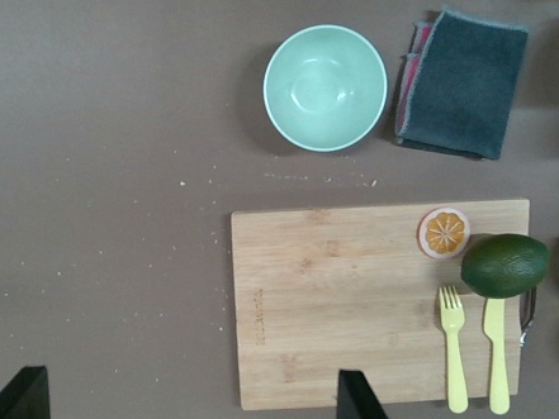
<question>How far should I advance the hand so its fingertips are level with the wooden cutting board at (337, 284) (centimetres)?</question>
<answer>37.6 cm ahead.</answer>
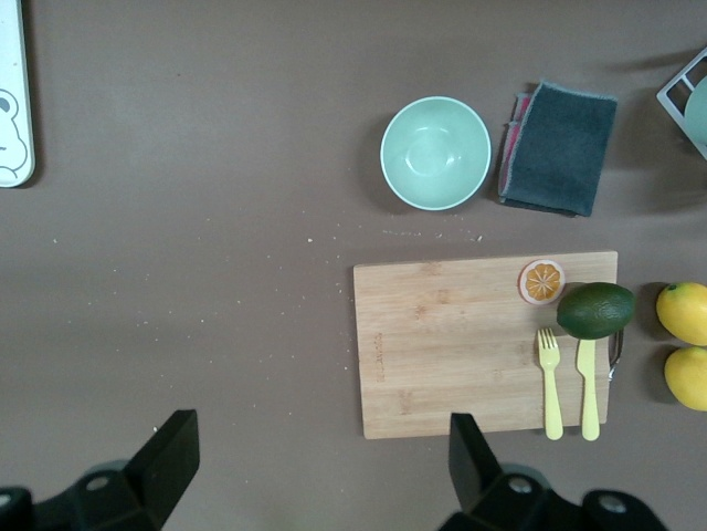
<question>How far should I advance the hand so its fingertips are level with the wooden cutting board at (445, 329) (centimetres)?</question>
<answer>37.1 cm ahead.</answer>
